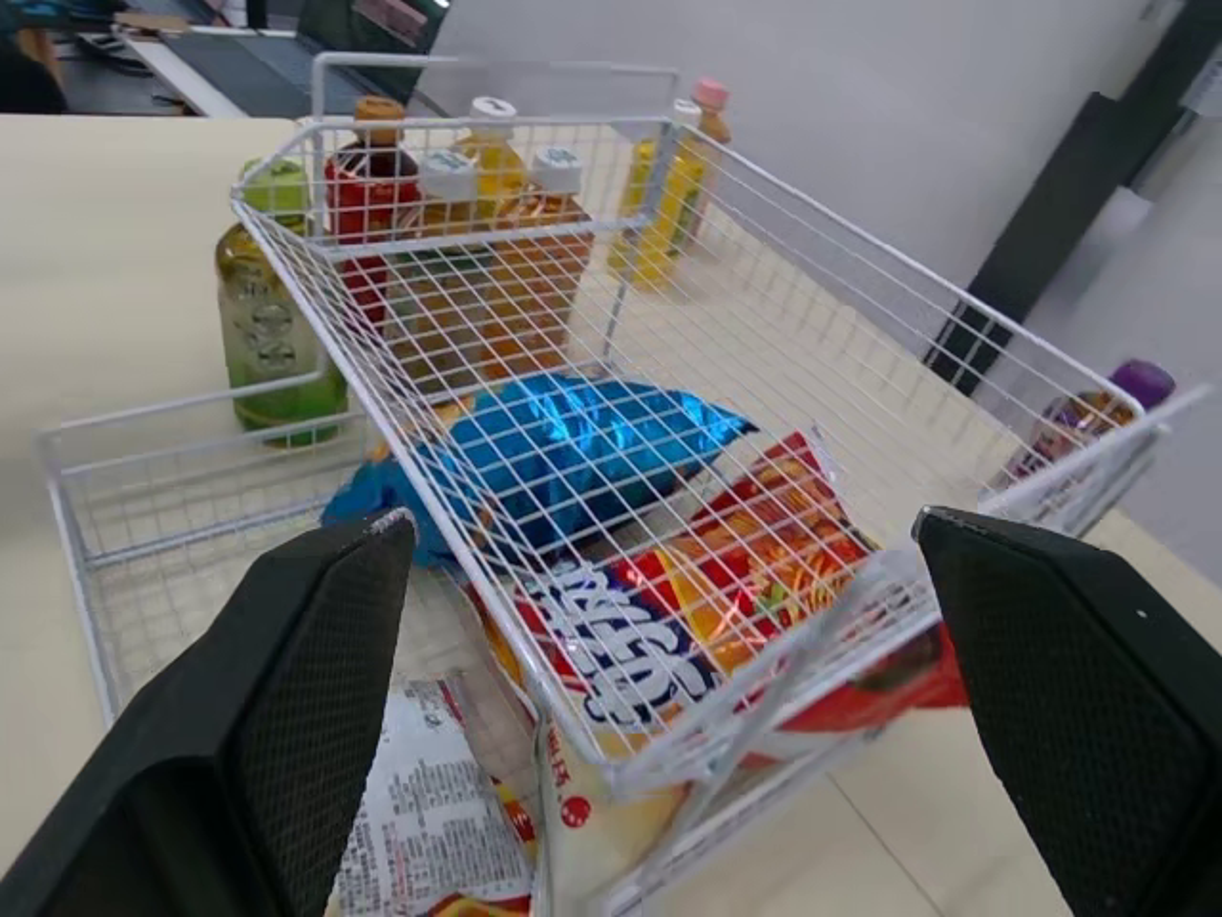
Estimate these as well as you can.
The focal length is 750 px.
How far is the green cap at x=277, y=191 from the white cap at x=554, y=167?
It's about 0.166 m.

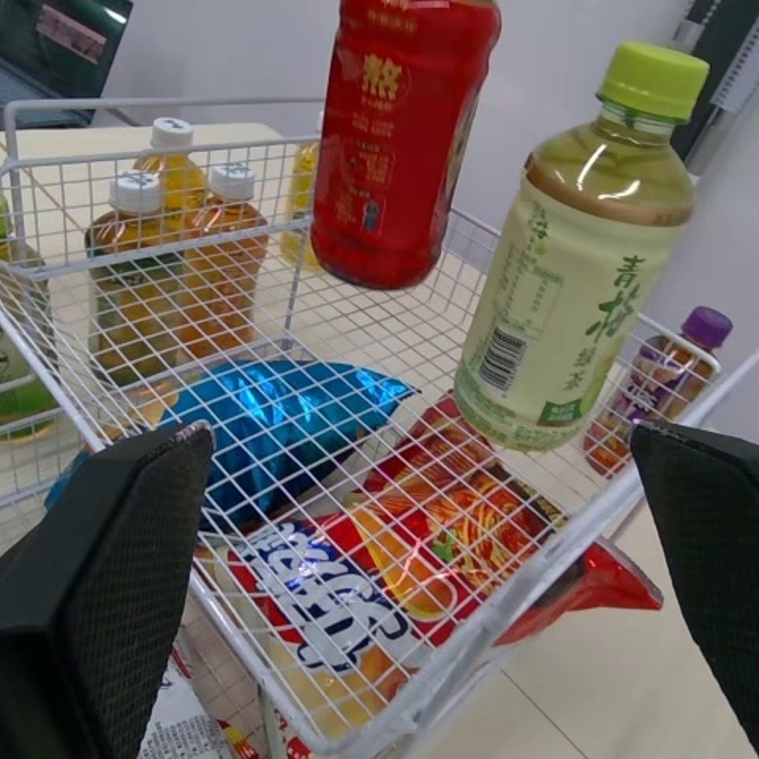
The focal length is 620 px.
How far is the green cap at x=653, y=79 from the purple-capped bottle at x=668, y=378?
It's about 0.325 m.

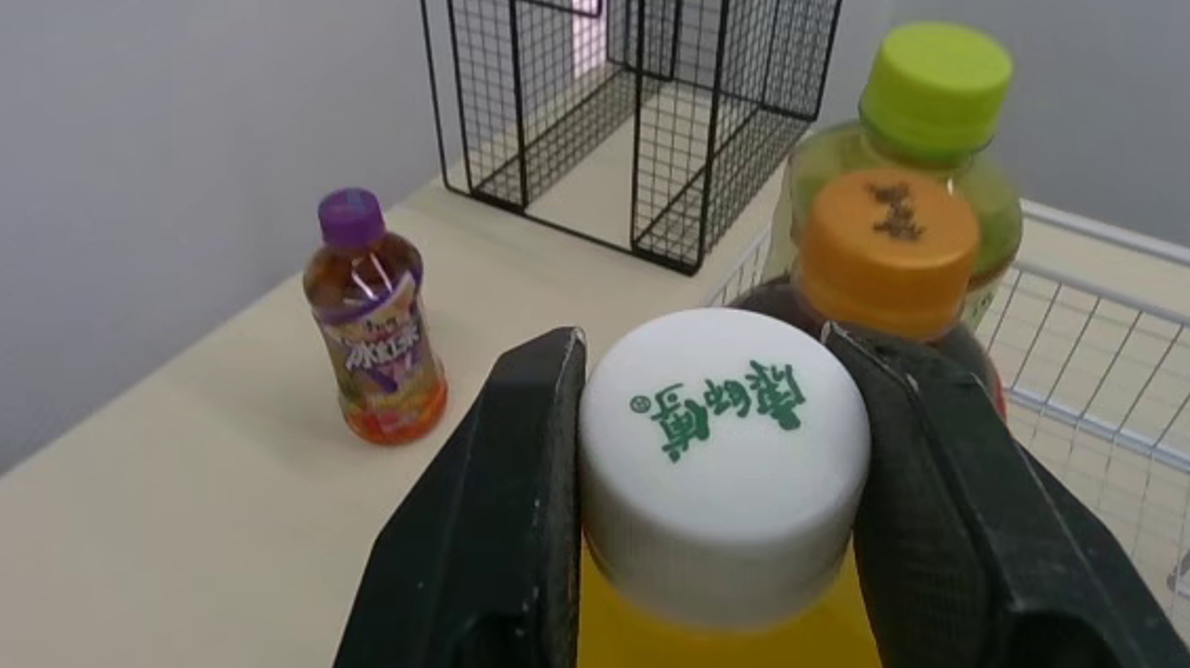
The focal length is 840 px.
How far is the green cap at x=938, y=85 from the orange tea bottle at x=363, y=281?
It's about 0.309 m.

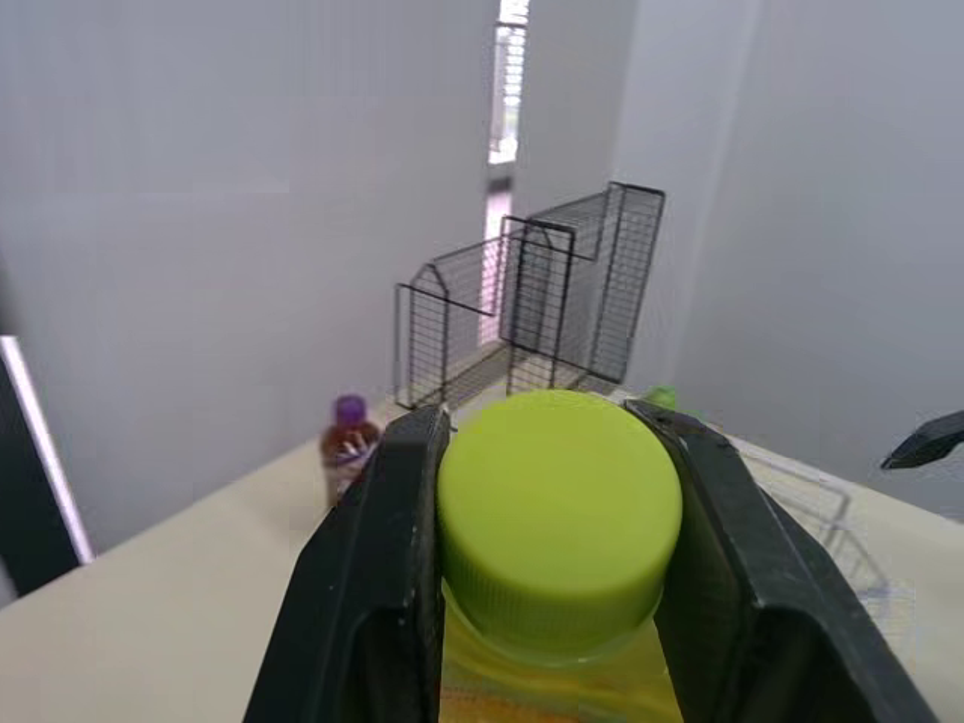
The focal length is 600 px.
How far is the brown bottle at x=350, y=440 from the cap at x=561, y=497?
It's about 0.503 m.

